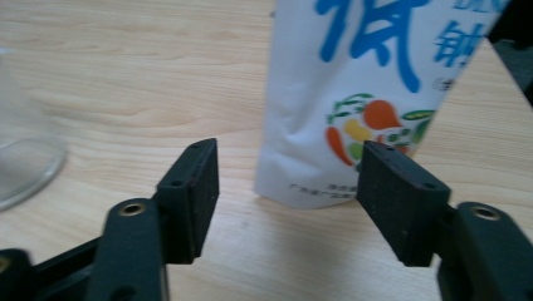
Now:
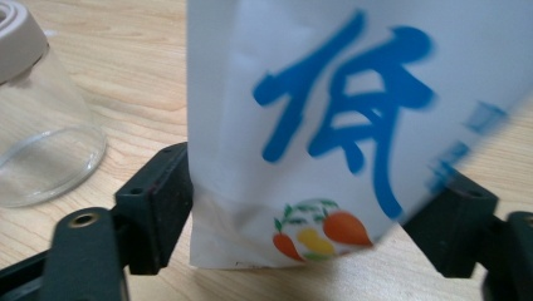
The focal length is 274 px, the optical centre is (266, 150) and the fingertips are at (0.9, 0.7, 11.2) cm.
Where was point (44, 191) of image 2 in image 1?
[4, 199]
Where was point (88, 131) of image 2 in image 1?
[46, 140]
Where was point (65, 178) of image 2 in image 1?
[24, 186]
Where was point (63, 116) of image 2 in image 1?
[19, 128]
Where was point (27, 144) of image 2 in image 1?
out of view
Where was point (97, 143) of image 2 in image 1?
[56, 151]
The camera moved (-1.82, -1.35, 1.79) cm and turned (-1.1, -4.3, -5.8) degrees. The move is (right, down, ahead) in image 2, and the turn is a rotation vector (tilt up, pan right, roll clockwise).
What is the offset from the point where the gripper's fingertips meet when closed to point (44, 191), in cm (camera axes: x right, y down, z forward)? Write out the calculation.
Match in image 1: (4, 199)
Lens distortion: small
With the camera's turn undone = (4, 199) rotated by (1.1, 4.3, 5.8) degrees = (38, 167)
Disparity in y = 167 - 191 = -24 px
Pixels from centre = 167 - 150 = 17 px
Depth = (focal length * move down - pixels from centre * move ahead) / disparity = (274 * (-1.35) - 17 * 1.79) / (-24) = (-369.9 - 30.43) / (-24) = -400.33 / (-24) = 16.7 cm
Right of the camera = (x - centre x) * depth / focal length = (44 - 266) * 16.7 / 274 = -13.5 cm
Down from the camera = (y - centre y) * depth / focal length = (191 - 150) * 16.7 / 274 = 2.5 cm
Offset = (right, down, depth) - fingertips = (-13.5, 2.5, 16.7) - (0.9, 0.7, 11.2) = (-14.4, 1.8, 5.5) cm
Is that point where the fingertips would close? no
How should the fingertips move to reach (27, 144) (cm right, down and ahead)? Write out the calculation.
Match in image 1: out of view, so can't triangulate
Estimated depth ≈ 14.4 cm
Right of the camera = (x - centre x) * depth / focal length = (27 - 266) * 14.4 / 274 = -12.6 cm
Down from the camera = (y - centre y) * depth / focal length = (144 - 150) * 14.4 / 274 = -0.3 cm
Offset = (right, down, depth) - fingertips = (-12.6, -0.3, 14.4) - (0.9, 0.7, 11.2) = (-13.5, -1.0, 3.2) cm
Is that point where the fingertips would close? no
